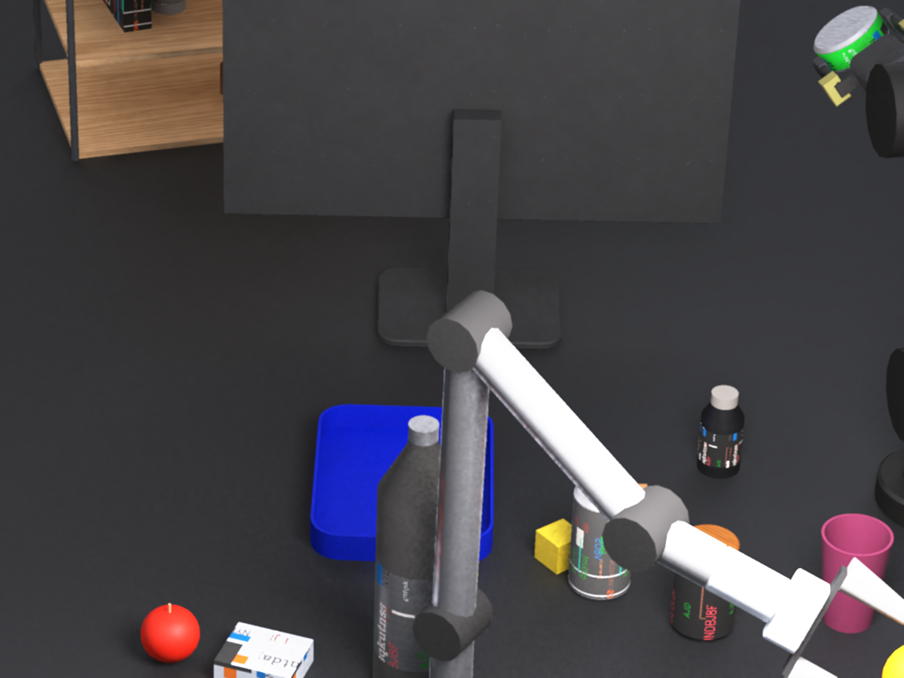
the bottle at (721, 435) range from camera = 11.7 ft.
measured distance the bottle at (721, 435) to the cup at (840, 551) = 1.0 ft.
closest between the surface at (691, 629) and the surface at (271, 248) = The surface at (691, 629).
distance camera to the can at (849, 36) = 12.1 ft.
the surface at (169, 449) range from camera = 11.9 ft.
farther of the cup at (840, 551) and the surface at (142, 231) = The surface at (142, 231).
